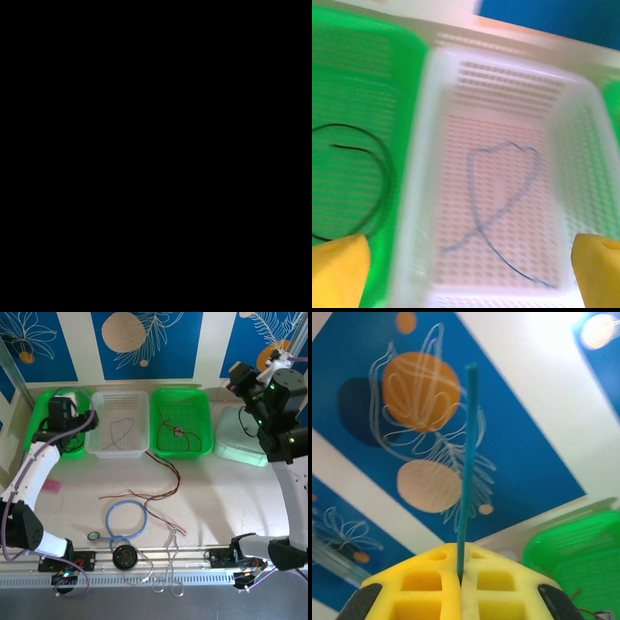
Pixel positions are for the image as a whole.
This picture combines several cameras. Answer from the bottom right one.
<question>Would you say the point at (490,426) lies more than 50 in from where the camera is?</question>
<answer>No</answer>
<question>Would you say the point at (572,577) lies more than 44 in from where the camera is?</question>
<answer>No</answer>
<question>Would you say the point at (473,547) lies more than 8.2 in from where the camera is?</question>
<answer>No</answer>
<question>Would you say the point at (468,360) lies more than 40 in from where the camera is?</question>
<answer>No</answer>
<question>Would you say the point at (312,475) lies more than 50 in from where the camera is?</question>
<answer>No</answer>
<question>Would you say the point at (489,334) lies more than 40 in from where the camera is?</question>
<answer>No</answer>
